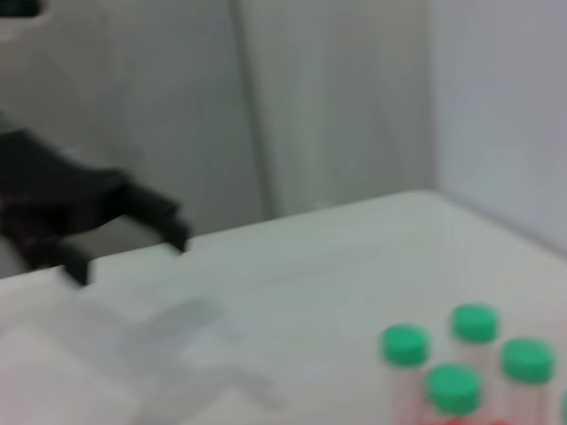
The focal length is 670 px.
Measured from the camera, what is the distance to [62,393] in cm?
51.2

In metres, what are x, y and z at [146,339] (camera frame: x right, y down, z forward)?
(-0.119, 0.110, 0.575)

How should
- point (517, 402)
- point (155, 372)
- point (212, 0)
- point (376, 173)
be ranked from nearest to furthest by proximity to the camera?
point (517, 402) → point (155, 372) → point (376, 173) → point (212, 0)

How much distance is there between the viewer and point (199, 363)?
0.53 meters

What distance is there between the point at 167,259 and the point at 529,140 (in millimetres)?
390

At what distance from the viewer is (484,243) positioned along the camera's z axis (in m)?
0.69

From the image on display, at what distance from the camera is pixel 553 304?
562mm

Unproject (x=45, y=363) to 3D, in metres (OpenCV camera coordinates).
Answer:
(-0.199, 0.127, 0.554)

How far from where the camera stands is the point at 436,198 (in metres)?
0.83

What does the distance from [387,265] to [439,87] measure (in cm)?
23.8

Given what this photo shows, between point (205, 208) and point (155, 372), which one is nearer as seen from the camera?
point (155, 372)

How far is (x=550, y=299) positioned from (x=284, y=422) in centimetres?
26.1

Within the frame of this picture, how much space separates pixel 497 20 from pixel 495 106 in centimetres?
8.4

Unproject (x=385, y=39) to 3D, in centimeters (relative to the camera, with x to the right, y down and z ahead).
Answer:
(13.0, -22.2, 87.4)

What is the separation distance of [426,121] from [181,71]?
637 mm

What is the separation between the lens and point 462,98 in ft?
2.43

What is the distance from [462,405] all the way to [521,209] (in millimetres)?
463

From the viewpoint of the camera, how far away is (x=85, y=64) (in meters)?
1.26

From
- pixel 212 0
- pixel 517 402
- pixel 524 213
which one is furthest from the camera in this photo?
pixel 212 0

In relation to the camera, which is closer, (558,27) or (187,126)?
(558,27)

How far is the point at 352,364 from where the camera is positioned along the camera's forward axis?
0.51 metres

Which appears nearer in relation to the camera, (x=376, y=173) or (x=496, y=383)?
(x=496, y=383)

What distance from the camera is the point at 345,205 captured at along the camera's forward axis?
83.5 centimetres
